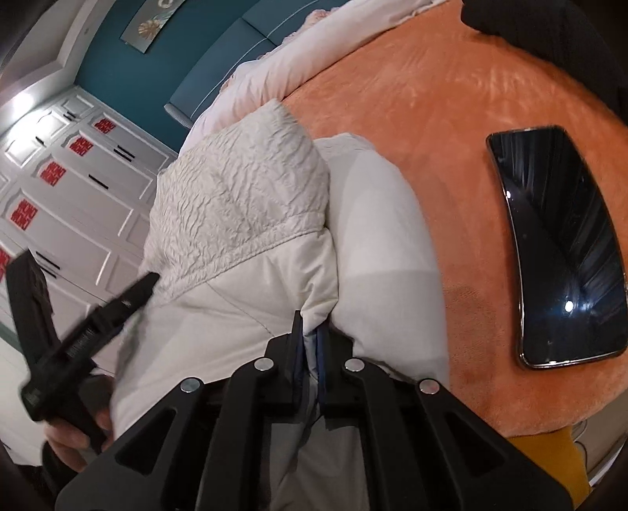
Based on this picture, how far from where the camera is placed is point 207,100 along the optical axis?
1.472m

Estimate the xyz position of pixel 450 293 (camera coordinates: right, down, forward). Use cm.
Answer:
(8.0, 2.2, 12.4)

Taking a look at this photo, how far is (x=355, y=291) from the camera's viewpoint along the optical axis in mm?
94

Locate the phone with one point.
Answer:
(557, 244)

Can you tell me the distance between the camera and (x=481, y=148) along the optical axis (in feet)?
0.478

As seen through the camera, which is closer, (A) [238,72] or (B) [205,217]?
(B) [205,217]

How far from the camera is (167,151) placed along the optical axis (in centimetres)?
191.4

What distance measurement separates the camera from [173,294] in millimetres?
137

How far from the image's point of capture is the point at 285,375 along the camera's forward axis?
0.233 ft

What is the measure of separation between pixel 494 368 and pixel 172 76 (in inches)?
91.23

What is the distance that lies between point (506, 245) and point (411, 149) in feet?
0.441

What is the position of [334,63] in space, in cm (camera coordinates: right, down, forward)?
(7.7, -67.6, 65.3)

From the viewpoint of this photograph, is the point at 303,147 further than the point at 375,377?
Yes

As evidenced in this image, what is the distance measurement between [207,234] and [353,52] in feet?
2.659

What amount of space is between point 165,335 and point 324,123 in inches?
15.70

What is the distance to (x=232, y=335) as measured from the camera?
12.0 cm

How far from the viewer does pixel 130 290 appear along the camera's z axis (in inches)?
5.16
